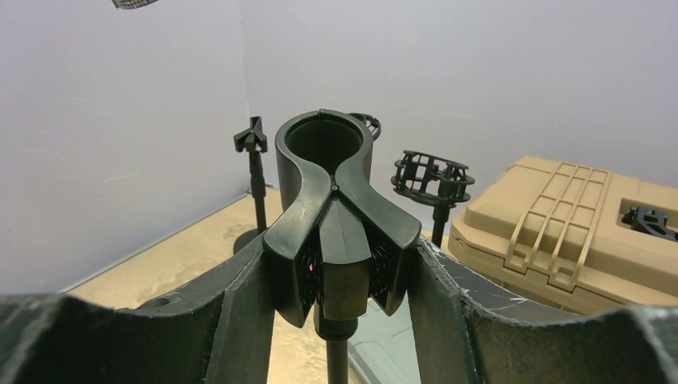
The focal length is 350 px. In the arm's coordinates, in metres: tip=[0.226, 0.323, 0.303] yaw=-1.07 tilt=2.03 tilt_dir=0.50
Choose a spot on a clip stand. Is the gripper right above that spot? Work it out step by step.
Clip stand: at (403, 186)
Spot straight below the gripper: (340, 258)
Error right in the image: about 0.082 m
Error up in the image: about 0.312 m
Image right, in the arm's axes = (cos(yaw), sin(yaw)) = (cos(-1.07), sin(-1.07)) = (0.480, -0.877)
Image up, in the arm's axes = (-sin(yaw), cos(yaw)) = (0.877, 0.480)
Move = error right * image right + error up * image up = 0.082 * (0.480, -0.877) + 0.312 * (0.877, 0.480) = (0.313, 0.078) m
New position = tip + move = (0.226, 0.323) + (0.313, 0.078) = (0.539, 0.401) m
Length of the move = sqrt(0.313^2 + 0.078^2) = 0.323 m
Lined up (within 0.02 m)? 0.323 >= 0.02, so no
